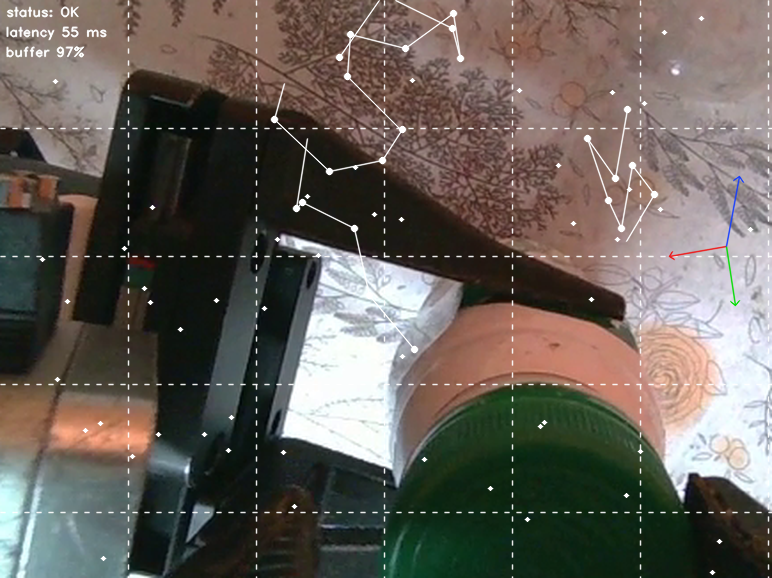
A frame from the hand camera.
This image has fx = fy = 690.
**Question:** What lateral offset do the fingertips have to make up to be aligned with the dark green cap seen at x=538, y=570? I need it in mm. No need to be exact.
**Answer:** right 4 millimetres

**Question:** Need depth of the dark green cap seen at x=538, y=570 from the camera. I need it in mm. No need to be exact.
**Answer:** 85 millimetres

